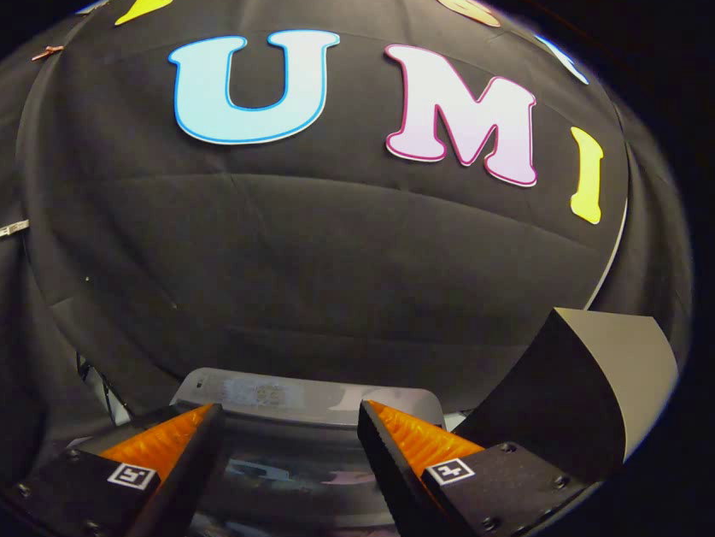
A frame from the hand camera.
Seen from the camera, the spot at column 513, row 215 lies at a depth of 56 cm.
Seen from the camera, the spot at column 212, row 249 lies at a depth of 52 cm.
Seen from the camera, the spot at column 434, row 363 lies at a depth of 77 cm.
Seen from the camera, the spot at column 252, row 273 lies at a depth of 56 cm.
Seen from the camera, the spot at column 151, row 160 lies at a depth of 40 cm.
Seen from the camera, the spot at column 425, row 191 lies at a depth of 52 cm.
